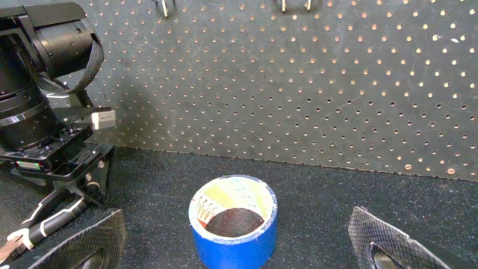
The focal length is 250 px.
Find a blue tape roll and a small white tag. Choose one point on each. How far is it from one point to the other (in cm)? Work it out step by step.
Blue tape roll: pixel (233, 246), depth ≈ 21.0 cm
Small white tag: pixel (103, 118), depth ≈ 33.3 cm
Offset across the image ≈ 21.6 cm
Depth offset = 33.3 - 21.0 = 12.3 cm
Total distance = √(offset across the image² + depth offset²) = √(21.6² + 12.3²) = 24.9 cm
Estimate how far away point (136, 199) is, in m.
0.33
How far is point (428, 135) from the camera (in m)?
0.31
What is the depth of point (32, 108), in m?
0.24
